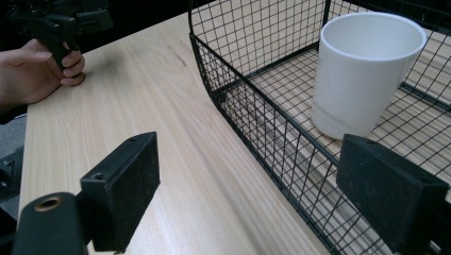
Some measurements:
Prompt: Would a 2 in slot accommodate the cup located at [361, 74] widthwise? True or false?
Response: False

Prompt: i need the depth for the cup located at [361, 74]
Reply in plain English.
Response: The camera sees the cup located at [361, 74] at a depth of 6.8 in.

